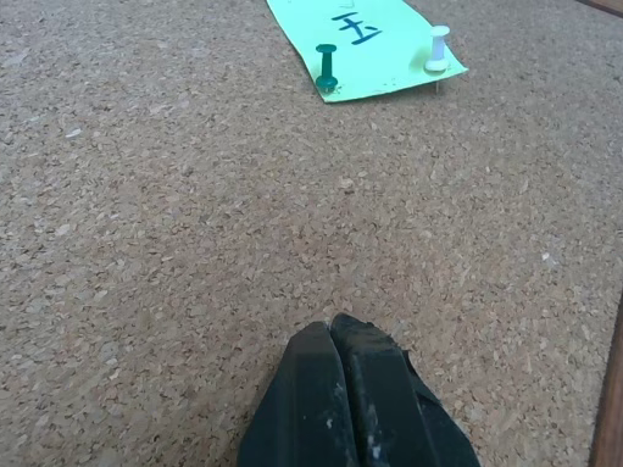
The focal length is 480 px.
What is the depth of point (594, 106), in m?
0.18
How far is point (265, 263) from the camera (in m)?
0.12
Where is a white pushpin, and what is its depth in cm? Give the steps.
Location: (435, 64)
Edges: (435, 72), (438, 26)
Apparent size = sqrt((438 - 435)^2 + (72 - 26)^2) = 46 px
True size ≈ 1.5 cm
Distance from the camera = focal length * true size / apparent size = 480 * 1.5 / 46 = 15.7 cm
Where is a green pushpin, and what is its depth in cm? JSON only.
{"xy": [324, 82], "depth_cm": 15.5}
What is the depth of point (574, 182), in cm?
15.0
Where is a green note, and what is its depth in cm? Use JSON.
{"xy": [382, 39], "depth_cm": 18.0}
